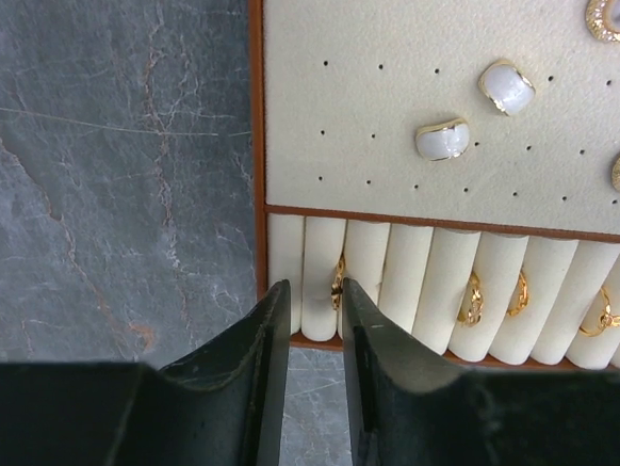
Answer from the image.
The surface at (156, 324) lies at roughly 0.201 metres from the camera.
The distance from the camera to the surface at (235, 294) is 0.186 metres.
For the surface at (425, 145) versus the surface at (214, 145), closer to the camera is the surface at (425, 145).
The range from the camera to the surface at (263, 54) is 0.111 metres.
